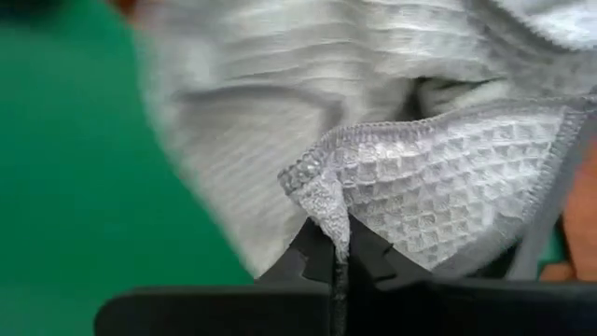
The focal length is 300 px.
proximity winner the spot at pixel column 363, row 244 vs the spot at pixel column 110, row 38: spot at pixel column 363, row 244
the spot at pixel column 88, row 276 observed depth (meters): 0.28
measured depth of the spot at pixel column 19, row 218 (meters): 0.30
